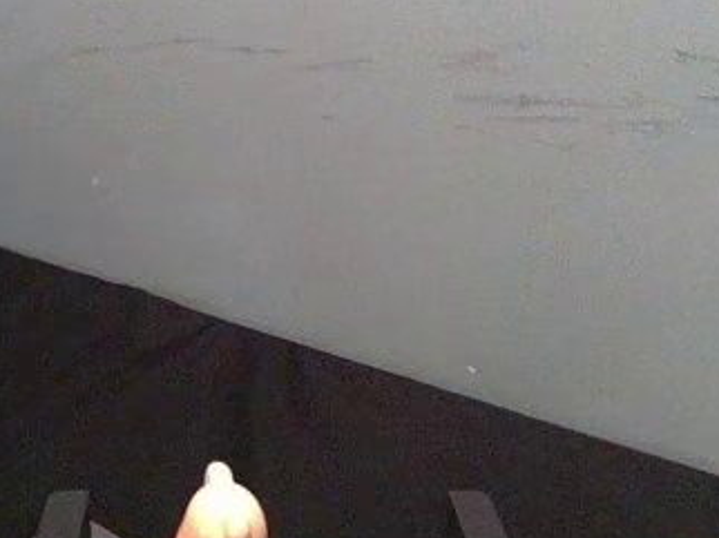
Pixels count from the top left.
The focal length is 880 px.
If I'm looking through this camera, how far away is point (550, 447)? (in cm) Just the number. Answer: 43.2
Tell me the distance from the viewpoint to point (514, 251). (in cm) Just the number. Answer: 43.9
In this picture, how far from the camera is point (273, 150)? (in cm) Just the number. Answer: 49.6
In this picture, how far from the camera is point (427, 423)? (in cm) Just the number. Answer: 45.1
depth from camera for point (119, 490)
(in cm) Just the number. Answer: 41.2
